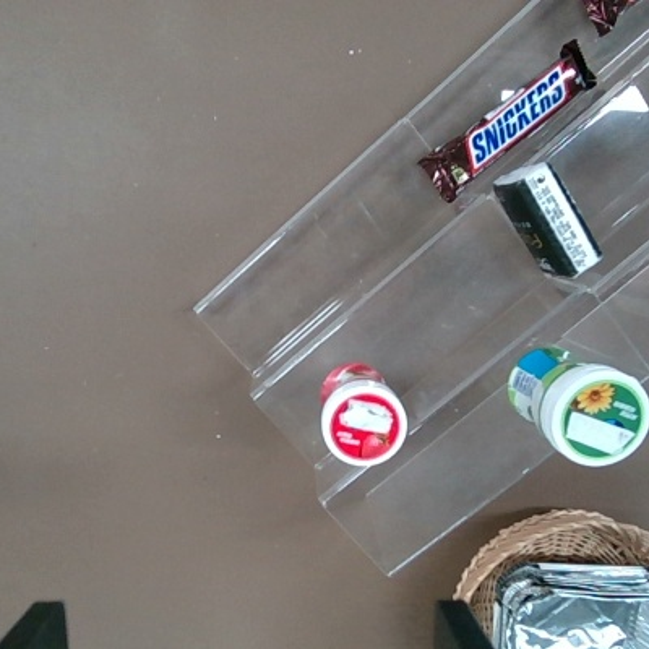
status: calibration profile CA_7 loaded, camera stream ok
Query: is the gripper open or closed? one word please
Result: open
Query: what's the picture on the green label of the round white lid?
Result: it has a yellow-orange flower printed on it.
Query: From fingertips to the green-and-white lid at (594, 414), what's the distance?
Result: The distance from the fingertips to the green-and-white lid at (594, 414) is 0.253 m.
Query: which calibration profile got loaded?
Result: the loaded calibration profile is CA_7.
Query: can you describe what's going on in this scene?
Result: a clear plastic tiered stand sits on a plain brownish surface, holding a snickers bar, a small dark box and two small tubs with white-rimmed lids. part of another wrapper shows at the top edge, and a wicker basket with shiny silver packaging is in the bottom right corner. two dark gripper fingertips poke in along the bottom edge.
